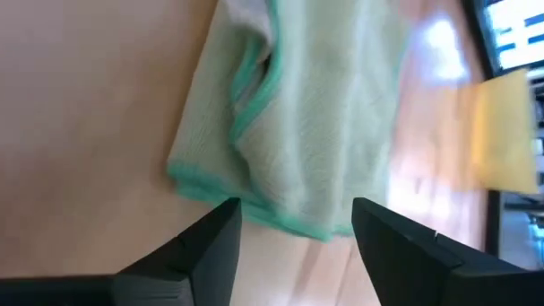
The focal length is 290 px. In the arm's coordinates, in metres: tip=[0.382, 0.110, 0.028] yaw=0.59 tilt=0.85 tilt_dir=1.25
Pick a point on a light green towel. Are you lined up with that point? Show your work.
Light green towel: at (282, 143)
Going straight down, the gripper lands at: (240, 207)
Offset right in the picture ≈ 0.017 m
Offset up in the picture ≈ 0.032 m
Picture right, in the arm's axes = (cos(yaw), sin(yaw)) = (cos(0.59), sin(0.59)) = (0.831, 0.556)
Picture up, in the arm's axes = (-sin(yaw), cos(yaw)) = (-0.556, 0.831)
Move = offset right · picture right + offset up · picture up = 0.017 · (0.831, 0.556) + 0.032 · (-0.556, 0.831) = (-0.004, 0.036) m
Goal = tip + move = (0.382, 0.110) + (-0.004, 0.036) = (0.378, 0.146) m
Distance to move = √((-0.004)² + 0.036²) = 0.036 m
Lined up (within 0.02 m)? 0.036 ≥ 0.02, so no
